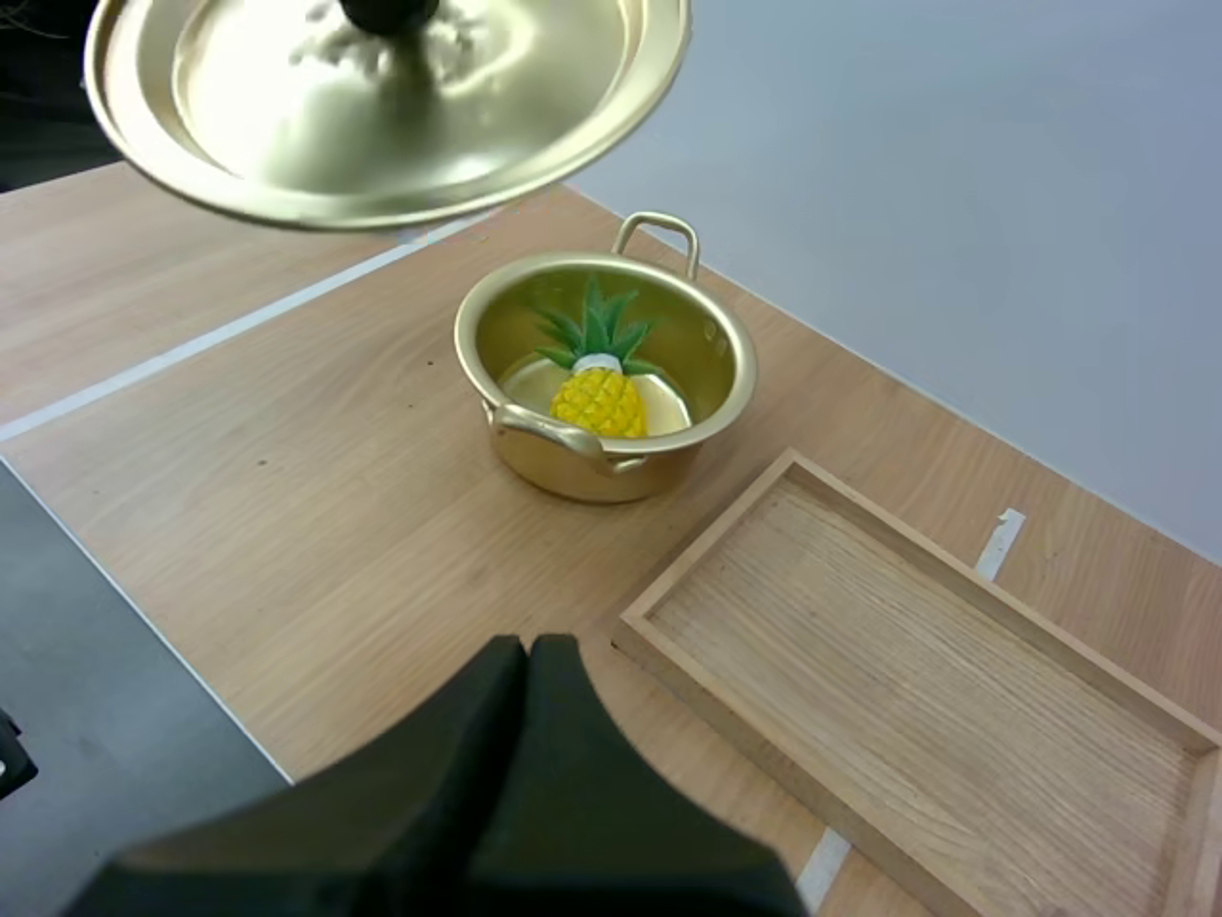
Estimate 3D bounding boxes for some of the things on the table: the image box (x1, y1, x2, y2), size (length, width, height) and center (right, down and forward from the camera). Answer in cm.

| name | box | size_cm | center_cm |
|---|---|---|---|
| gold metal pot | [454, 212, 758, 502] | [16.2, 15.6, 8.7] | [-0.6, -4.6, 42.1] |

